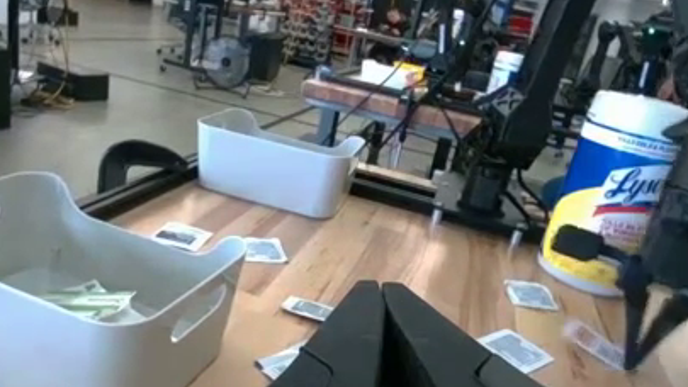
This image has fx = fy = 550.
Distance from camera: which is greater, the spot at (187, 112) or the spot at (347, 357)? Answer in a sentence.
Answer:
Of the spot at (187, 112) and the spot at (347, 357), the one farther from the camera is the spot at (187, 112).
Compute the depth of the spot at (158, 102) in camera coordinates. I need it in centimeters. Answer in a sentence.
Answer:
The camera sees the spot at (158, 102) at a depth of 430.1 centimetres.
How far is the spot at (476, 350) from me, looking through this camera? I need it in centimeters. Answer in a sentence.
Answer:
The distance between the lens and the spot at (476, 350) is 7.5 centimetres.
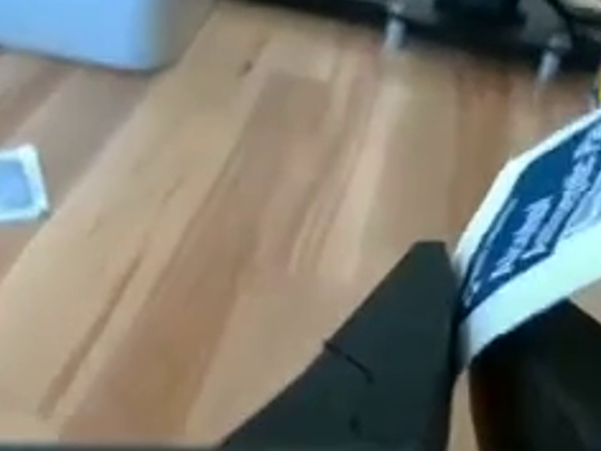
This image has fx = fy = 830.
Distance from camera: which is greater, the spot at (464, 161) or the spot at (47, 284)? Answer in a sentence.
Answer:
Of the spot at (464, 161) and the spot at (47, 284), the one farther from the camera is the spot at (464, 161).
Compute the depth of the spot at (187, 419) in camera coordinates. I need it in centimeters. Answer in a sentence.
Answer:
The camera sees the spot at (187, 419) at a depth of 30.1 centimetres.
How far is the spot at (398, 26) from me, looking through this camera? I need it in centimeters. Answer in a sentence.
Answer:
The distance between the lens and the spot at (398, 26) is 54.2 centimetres.
